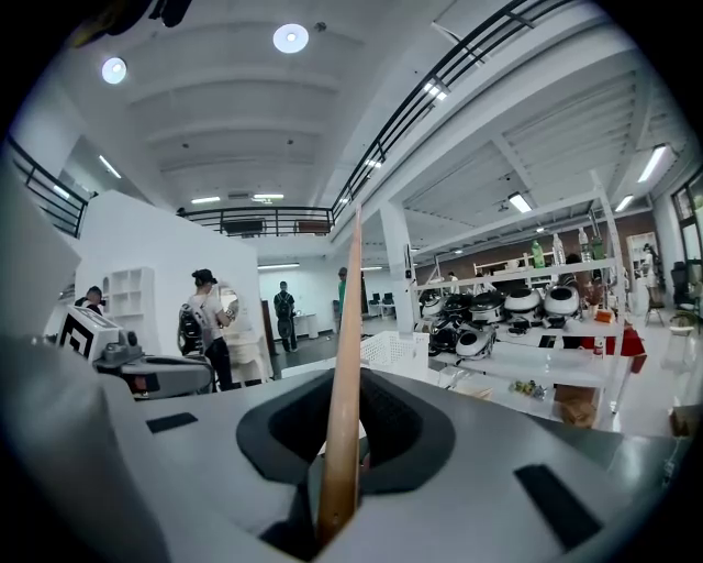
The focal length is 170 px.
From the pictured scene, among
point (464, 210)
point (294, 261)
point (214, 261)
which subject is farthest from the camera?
point (294, 261)

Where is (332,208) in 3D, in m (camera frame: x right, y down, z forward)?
(-0.531, -2.079, 4.227)

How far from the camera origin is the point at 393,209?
6.898 feet

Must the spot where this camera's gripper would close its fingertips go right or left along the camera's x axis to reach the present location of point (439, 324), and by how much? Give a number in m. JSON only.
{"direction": "right", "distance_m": 0.923}

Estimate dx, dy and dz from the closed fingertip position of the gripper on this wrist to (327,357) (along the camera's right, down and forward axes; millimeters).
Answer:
(-465, 1372, 2988)

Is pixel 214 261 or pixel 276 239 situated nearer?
pixel 214 261

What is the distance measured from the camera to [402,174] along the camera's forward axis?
1.731 metres

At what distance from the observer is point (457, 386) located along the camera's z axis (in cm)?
136.8

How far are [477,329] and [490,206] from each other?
3198mm

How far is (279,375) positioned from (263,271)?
10.065ft

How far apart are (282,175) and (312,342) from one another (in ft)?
17.759

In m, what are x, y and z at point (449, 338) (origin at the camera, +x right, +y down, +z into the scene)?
(1.195, 0.644, 1.810)

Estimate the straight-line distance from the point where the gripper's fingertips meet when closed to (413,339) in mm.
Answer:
742

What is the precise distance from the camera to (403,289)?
6.587 ft

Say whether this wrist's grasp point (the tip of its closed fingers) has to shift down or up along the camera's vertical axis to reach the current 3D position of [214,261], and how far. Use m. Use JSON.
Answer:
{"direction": "up", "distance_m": 0.379}

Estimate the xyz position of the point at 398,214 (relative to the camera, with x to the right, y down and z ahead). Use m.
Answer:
(0.630, -0.959, 2.119)

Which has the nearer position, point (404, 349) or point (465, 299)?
point (404, 349)

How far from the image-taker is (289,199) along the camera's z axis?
6.096 m

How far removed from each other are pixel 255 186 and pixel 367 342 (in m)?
6.602

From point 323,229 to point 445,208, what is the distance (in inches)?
114.35

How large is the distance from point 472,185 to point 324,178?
12.422 ft

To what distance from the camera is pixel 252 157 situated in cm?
361.8

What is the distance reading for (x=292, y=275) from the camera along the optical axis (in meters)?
4.753

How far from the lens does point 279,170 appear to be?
450.6cm

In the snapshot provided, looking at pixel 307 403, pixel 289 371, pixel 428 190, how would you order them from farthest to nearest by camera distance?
pixel 428 190 → pixel 289 371 → pixel 307 403

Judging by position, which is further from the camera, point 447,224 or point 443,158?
point 447,224

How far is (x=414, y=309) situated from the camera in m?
2.033
